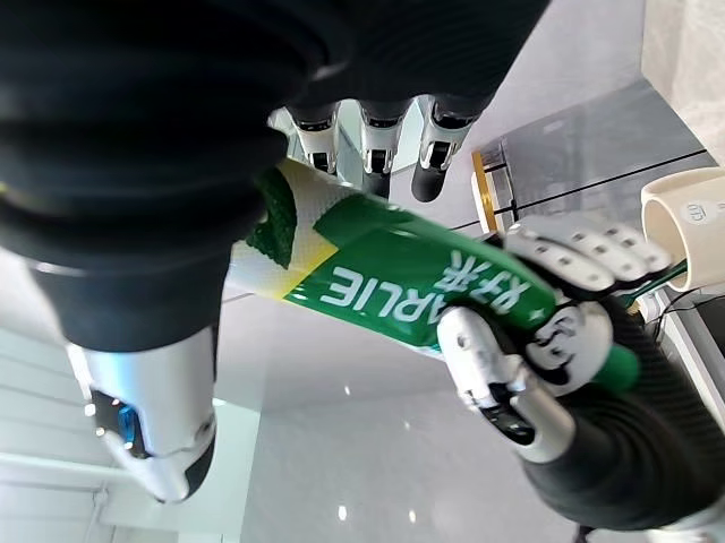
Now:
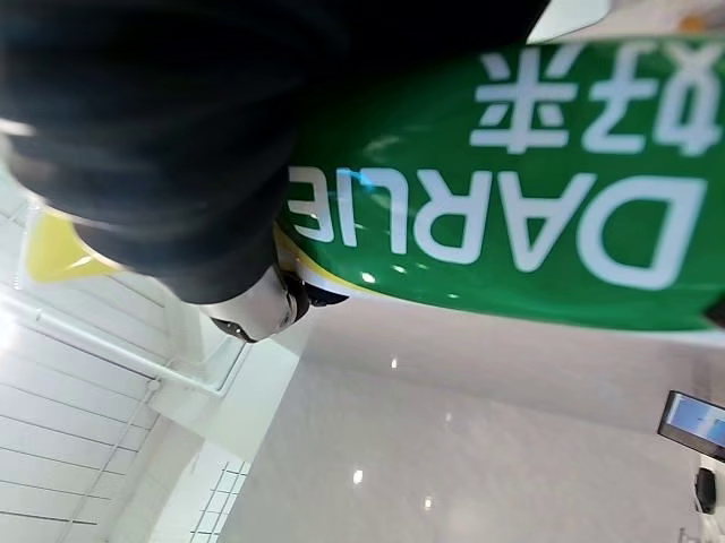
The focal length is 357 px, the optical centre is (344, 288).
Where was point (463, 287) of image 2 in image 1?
moved
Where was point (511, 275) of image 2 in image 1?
moved
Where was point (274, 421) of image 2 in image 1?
[249, 485]
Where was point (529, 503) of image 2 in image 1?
[487, 466]
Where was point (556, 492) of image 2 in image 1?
[503, 449]
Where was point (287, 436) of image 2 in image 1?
[266, 494]
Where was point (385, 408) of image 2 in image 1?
[352, 432]
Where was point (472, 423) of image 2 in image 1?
[426, 418]
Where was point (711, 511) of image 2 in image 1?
hidden
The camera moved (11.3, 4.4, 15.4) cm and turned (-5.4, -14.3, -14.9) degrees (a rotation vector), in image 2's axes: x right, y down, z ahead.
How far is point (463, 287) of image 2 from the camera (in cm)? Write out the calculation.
Same point in image 1: it moved, so can't triangulate
Depth by eye ≈ 10.0 cm
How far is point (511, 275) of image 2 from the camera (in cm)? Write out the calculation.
Same point in image 1: it moved, so can't triangulate
Depth by eye ≈ 9.0 cm
